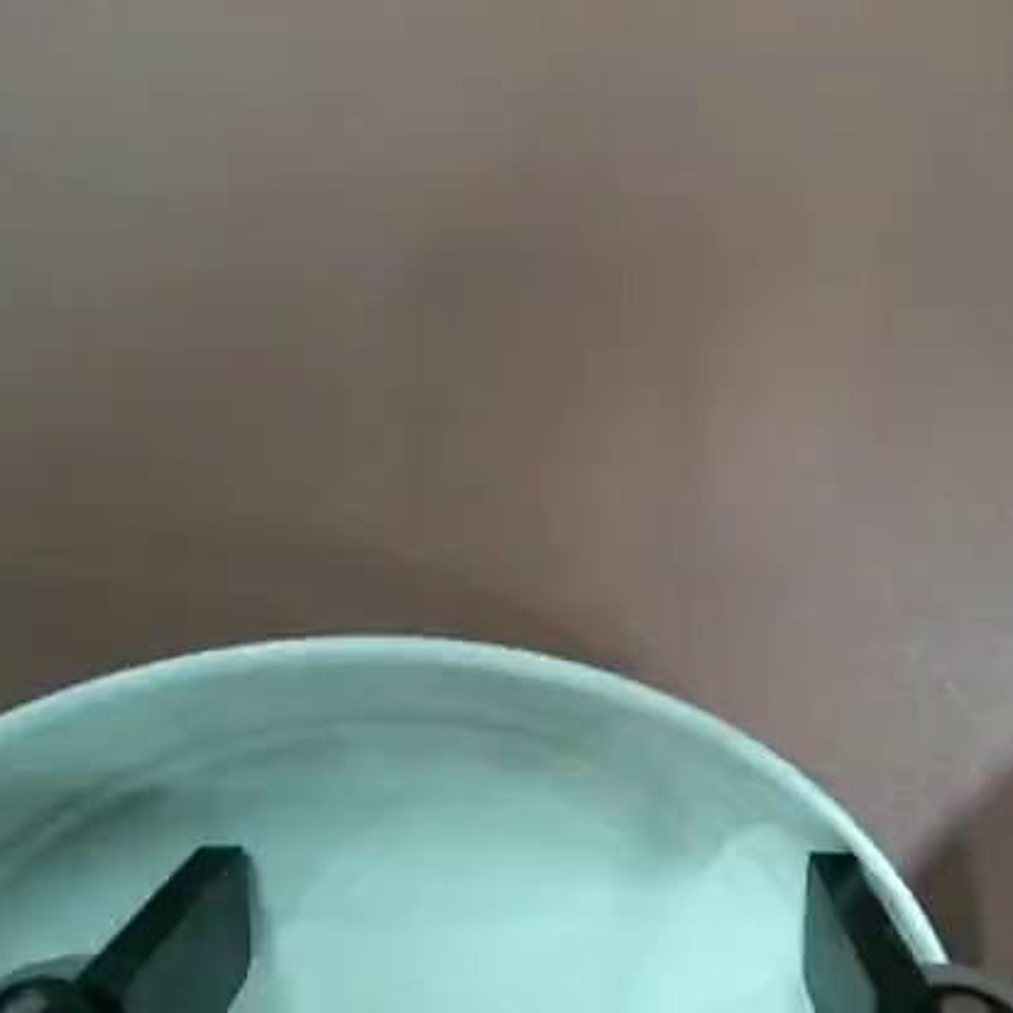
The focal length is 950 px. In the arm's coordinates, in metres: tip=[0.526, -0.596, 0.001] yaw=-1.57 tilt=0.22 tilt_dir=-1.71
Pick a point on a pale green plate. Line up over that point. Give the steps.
Pale green plate: pixel (409, 838)
Going straight down, the gripper lands at: (533, 864)
Gap right in the image: about -0.020 m
Gap up in the image: about 0.010 m
Image right, in the arm's axes = (cos(yaw), sin(yaw)) = (cos(-1.57), sin(-1.57)) = (0.001, -1.000)
Image up, in the arm's axes = (-sin(yaw), cos(yaw)) = (1.000, 0.001)
Move = gap right * image right + gap up * image up = -0.020 * (0.001, -1.000) + 0.010 * (1.000, 0.001) = (0.010, 0.020) m
New position = tip + move = (0.526, -0.596) + (0.010, 0.020) = (0.536, -0.576) m
Distance to move = sqrt(0.010^2 + 0.020^2) = 0.022 m
Lined up to begin with (within 0.02 m)? 0.022 >= 0.02, so no
